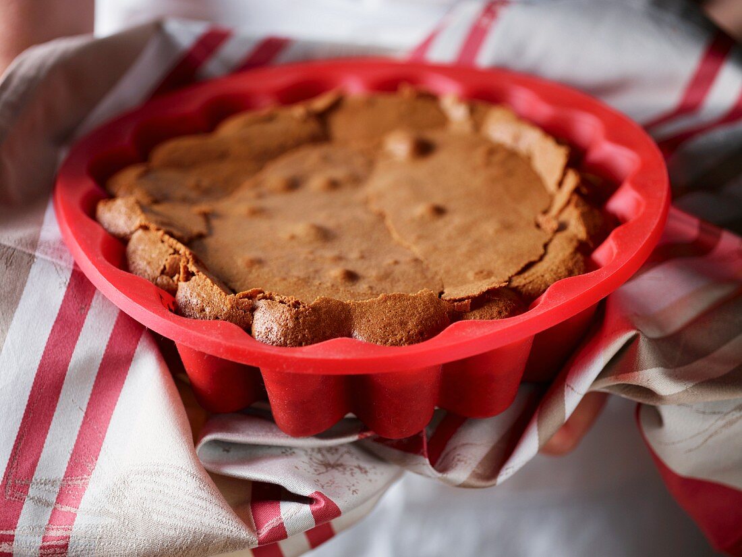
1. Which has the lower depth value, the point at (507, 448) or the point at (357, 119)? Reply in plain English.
Going with the point at (507, 448).
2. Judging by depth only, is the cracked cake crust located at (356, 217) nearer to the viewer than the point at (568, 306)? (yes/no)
no
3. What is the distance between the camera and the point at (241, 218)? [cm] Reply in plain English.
About 50.7 centimetres from the camera.
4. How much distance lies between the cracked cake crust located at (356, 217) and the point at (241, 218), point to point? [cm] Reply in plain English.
Straight line: 5.3 centimetres.
